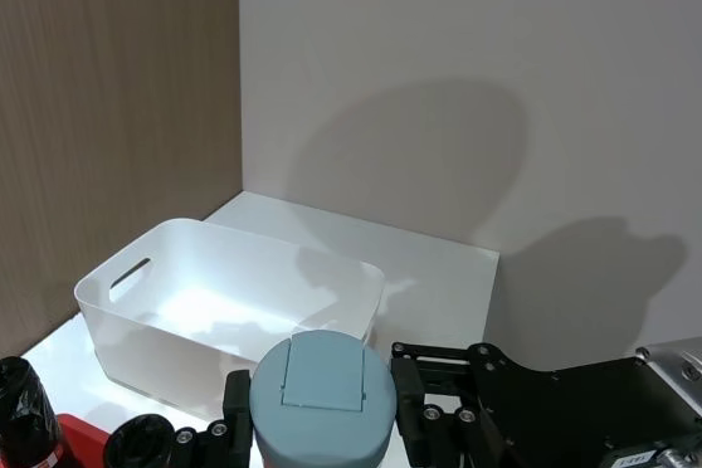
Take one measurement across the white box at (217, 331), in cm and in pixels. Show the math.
Physical size ≈ 22.0 cm
Endpoints: (196, 414), (244, 231)
Size in pixels = √((244 − 196)² + (414 − 231)²) = 189 px
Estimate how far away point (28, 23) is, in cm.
48.4
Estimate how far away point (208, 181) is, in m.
0.84
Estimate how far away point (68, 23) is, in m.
0.52
